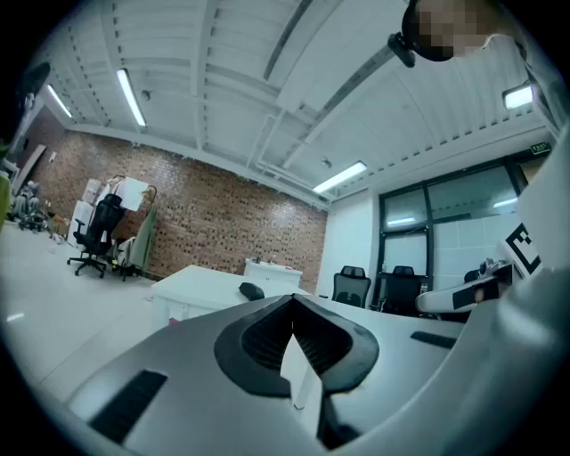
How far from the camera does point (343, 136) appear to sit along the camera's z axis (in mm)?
1746

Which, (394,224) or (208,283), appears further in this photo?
(394,224)

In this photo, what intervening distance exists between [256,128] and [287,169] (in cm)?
108.3

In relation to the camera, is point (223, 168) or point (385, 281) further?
point (223, 168)

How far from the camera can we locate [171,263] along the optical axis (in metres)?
1.80

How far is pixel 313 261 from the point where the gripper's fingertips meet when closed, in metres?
3.09

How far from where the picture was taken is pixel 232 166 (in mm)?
2451

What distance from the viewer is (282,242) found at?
2.79 m

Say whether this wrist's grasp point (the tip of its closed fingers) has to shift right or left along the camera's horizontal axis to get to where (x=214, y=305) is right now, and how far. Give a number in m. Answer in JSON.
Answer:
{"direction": "left", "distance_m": 0.263}

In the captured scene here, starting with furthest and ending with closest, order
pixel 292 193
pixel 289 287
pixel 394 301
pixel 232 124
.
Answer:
1. pixel 292 193
2. pixel 232 124
3. pixel 394 301
4. pixel 289 287

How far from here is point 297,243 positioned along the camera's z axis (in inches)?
115.88

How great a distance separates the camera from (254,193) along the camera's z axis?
2.65 meters

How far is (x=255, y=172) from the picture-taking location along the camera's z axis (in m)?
2.66

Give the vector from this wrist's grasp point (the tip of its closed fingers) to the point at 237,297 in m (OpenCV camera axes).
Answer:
(-0.229, 0.235, 0.397)

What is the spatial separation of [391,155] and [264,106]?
2.11 m

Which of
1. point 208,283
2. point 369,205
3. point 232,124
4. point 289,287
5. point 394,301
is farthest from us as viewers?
point 369,205

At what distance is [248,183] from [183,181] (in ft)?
4.07

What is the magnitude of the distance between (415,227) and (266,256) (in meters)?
2.71

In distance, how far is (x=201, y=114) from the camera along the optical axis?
5.046 feet

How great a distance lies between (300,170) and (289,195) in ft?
1.99

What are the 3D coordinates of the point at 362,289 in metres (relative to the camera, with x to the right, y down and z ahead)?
(0.887, 0.757, 1.480)

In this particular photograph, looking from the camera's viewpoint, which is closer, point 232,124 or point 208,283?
point 208,283

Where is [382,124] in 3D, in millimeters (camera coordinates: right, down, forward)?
(1239, -1400, 1338)

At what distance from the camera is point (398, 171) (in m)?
1.90

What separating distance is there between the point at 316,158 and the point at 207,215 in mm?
2241

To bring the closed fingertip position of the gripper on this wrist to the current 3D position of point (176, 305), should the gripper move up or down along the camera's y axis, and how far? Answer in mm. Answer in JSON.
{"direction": "down", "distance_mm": 188}

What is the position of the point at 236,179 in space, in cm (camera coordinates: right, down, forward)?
(-107.8, -97.6, 251.8)
